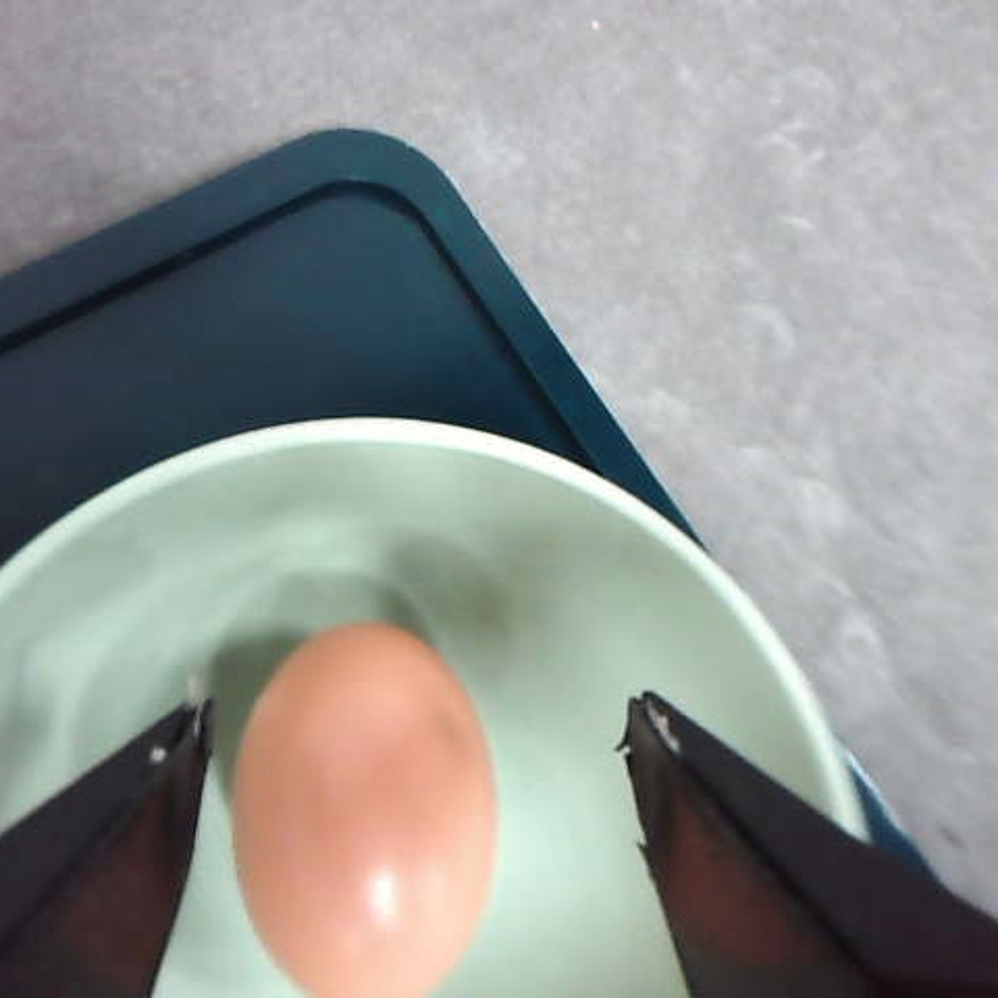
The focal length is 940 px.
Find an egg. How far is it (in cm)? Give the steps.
Location: (364, 784)
Edges: (233, 810), (495, 810)
Size in the image = 495 - 233 = 262 px
Actual size: about 4.0 cm
Depth = focal length * actual size / size in the image = 940 * 4.0 / 262 = 14.4 cm
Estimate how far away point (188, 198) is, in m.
0.203
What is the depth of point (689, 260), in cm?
22.8
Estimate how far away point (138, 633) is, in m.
0.153
